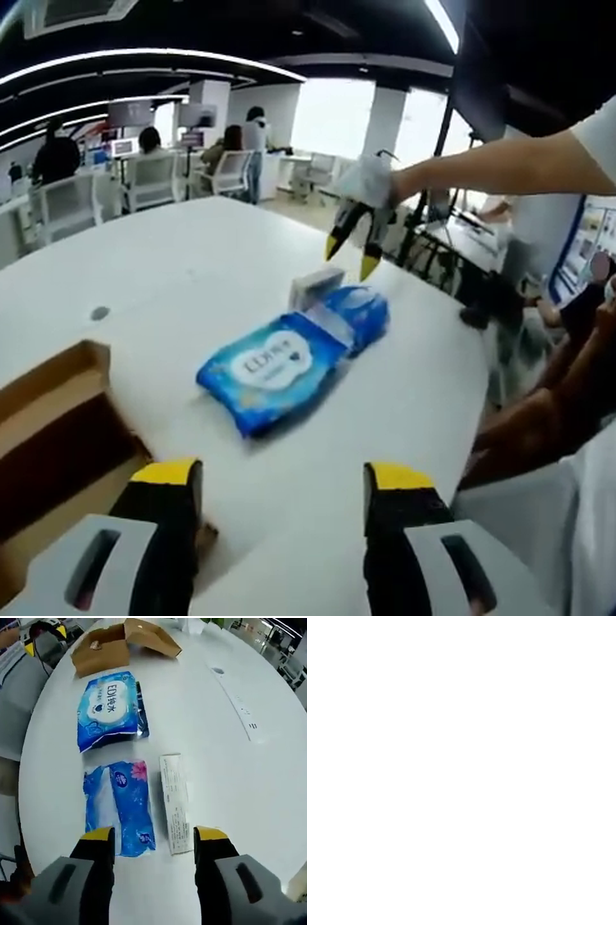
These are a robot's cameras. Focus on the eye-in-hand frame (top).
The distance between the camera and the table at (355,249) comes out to 0.801 metres.
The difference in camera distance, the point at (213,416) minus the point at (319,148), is -4.450 metres.
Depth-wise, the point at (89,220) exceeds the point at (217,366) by 1.144 metres.
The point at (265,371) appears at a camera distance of 0.310 metres.
